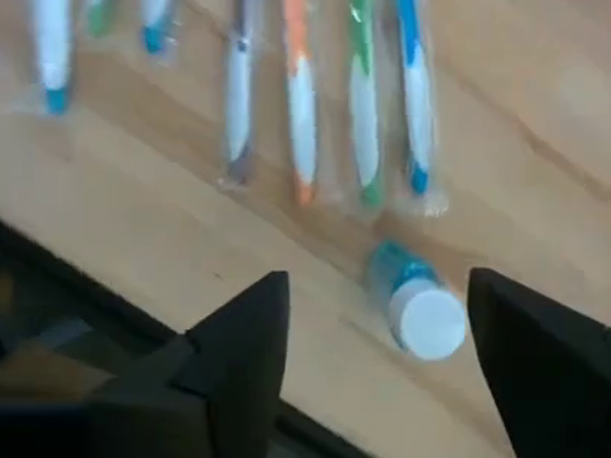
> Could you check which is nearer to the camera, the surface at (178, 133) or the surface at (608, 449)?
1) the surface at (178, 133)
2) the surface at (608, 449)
2
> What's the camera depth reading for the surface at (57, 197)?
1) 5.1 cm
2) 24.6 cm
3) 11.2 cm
2
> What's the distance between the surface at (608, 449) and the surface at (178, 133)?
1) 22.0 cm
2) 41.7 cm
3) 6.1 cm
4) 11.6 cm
1
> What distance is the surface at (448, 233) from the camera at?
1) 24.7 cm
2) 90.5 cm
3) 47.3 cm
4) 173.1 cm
1
